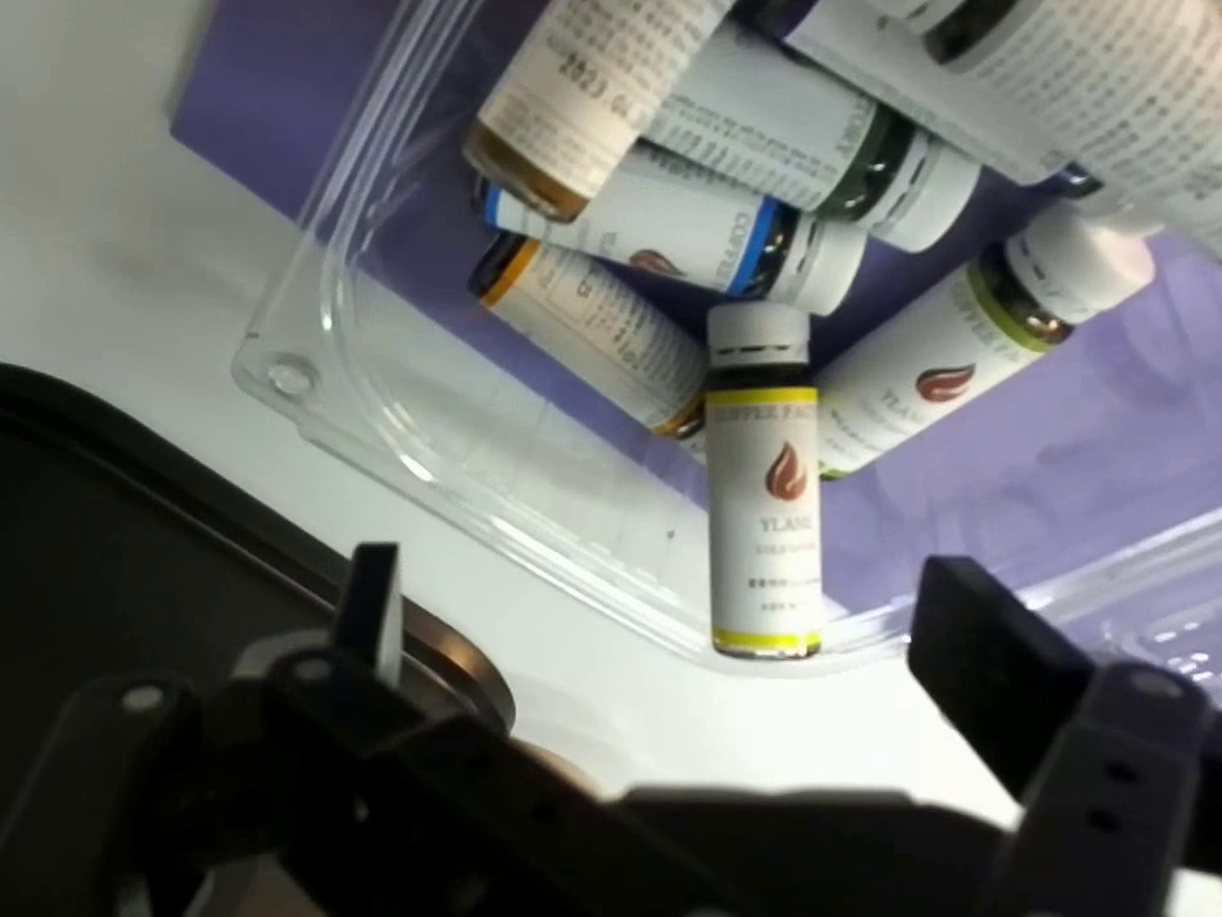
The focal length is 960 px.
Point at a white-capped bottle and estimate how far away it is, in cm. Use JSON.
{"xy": [1070, 268], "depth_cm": 17.6}
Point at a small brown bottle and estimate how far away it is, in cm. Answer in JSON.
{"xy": [596, 69], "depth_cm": 14.6}
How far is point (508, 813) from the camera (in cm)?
8.4
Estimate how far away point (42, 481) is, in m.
0.341
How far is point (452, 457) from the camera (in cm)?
30.2
